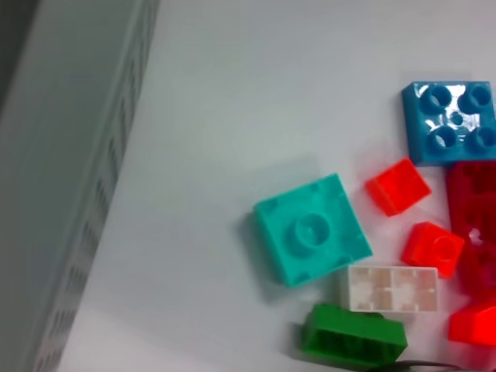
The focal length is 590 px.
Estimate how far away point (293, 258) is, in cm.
20.3
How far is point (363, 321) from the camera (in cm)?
19.9
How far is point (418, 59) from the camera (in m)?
0.23
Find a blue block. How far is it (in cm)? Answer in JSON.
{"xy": [314, 234], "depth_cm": 20.6}
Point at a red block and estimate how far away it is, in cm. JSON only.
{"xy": [400, 186], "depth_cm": 21.1}
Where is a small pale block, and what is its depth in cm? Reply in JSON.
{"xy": [406, 289], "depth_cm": 20.5}
